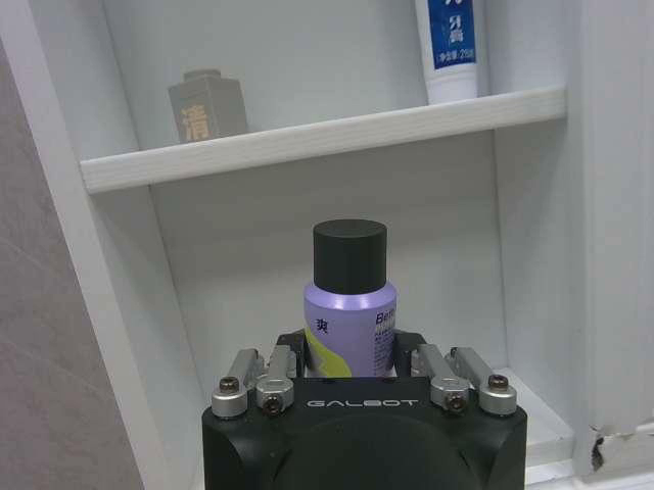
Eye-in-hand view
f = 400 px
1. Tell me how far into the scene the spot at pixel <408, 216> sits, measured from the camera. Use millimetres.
316 mm.
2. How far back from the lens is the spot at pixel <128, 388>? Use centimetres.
22.3 cm.
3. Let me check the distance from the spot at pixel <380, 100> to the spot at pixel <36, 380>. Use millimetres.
351 mm.
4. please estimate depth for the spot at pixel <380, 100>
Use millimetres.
289 mm.
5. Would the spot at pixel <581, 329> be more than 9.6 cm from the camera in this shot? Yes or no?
Yes.
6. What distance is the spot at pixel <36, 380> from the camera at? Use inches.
12.8 in.
